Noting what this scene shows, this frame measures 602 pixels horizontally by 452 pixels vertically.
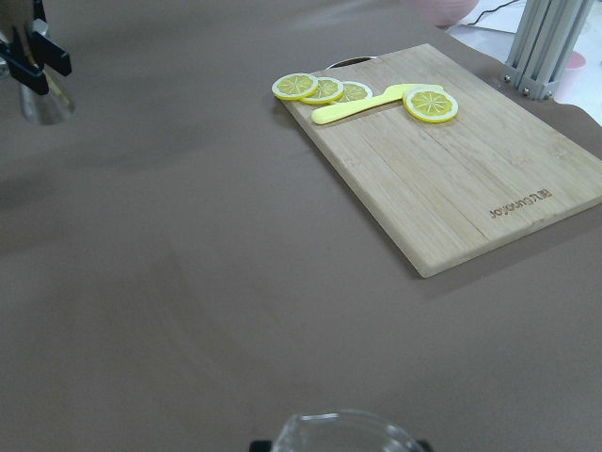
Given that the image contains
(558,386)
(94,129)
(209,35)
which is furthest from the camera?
(209,35)

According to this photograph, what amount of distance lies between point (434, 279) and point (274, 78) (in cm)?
36.8

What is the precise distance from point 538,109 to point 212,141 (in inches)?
15.29

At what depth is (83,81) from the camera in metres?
0.601

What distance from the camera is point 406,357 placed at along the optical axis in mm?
318

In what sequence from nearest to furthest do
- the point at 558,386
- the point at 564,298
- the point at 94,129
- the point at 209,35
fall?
the point at 558,386 → the point at 564,298 → the point at 94,129 → the point at 209,35

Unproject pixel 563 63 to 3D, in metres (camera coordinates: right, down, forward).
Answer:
(0.306, -0.188, 0.506)

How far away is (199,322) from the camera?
0.341 m

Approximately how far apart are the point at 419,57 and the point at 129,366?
1.693 feet

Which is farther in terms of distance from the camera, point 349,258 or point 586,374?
point 349,258

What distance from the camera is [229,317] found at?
34.3 centimetres

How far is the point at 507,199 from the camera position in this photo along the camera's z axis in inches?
15.85

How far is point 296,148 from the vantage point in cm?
48.9

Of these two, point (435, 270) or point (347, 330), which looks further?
point (435, 270)

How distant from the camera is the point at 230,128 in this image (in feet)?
1.697

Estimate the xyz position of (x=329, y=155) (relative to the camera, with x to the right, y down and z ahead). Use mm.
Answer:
(29, -73, 462)

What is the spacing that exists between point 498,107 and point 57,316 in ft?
1.631

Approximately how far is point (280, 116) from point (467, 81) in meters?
0.239

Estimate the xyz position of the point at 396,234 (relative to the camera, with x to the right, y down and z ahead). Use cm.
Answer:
(8.3, 0.9, 38.3)

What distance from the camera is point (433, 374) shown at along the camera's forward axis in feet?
1.014

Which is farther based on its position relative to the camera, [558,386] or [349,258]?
[349,258]

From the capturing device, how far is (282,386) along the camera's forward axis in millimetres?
305

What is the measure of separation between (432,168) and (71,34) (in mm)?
627
